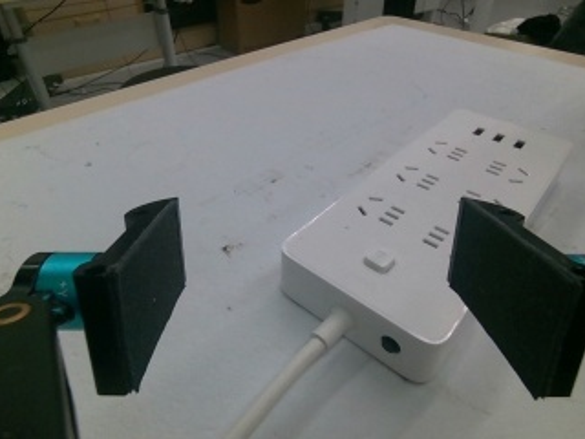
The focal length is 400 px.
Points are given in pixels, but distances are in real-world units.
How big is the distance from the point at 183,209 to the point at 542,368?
0.228 metres

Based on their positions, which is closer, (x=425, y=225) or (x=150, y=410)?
(x=150, y=410)

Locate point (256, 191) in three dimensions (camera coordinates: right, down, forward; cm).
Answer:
(-2.6, -2.0, 28.2)

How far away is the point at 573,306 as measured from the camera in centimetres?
6.9

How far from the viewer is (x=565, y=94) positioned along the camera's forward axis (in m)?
0.416

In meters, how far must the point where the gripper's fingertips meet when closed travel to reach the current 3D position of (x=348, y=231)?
0.095

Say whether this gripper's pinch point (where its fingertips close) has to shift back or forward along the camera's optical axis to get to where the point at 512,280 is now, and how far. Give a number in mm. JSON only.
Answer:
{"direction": "back", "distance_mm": 26}

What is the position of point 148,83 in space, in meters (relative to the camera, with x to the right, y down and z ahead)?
(-0.162, -0.154, 0.442)

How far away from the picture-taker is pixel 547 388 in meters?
0.075

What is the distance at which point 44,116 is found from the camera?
1.248 ft

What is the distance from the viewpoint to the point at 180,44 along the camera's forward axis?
2.512 m

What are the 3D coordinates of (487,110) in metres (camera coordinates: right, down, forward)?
(0.186, -0.104, 0.383)

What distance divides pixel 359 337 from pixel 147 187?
0.189 metres

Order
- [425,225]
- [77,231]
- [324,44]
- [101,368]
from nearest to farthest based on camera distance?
[101,368] → [425,225] → [77,231] → [324,44]

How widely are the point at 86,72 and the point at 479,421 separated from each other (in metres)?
2.533

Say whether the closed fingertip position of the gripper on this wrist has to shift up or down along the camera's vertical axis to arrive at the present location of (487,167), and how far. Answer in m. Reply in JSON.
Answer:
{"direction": "up", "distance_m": 0.035}

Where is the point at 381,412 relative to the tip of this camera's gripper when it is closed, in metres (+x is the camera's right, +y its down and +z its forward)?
(0.030, 0.078, 0.052)

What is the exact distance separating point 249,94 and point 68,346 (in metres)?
0.306

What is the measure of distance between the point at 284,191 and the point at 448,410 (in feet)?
0.556

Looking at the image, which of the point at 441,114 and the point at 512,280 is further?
the point at 441,114

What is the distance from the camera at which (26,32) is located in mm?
1406

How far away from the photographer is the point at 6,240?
0.793 ft

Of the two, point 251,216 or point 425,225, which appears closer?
point 425,225

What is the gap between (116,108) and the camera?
1.283 ft

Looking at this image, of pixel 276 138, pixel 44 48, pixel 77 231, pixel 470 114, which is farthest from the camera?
pixel 44 48

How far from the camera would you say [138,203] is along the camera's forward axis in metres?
0.271

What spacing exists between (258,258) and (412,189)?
0.098 metres
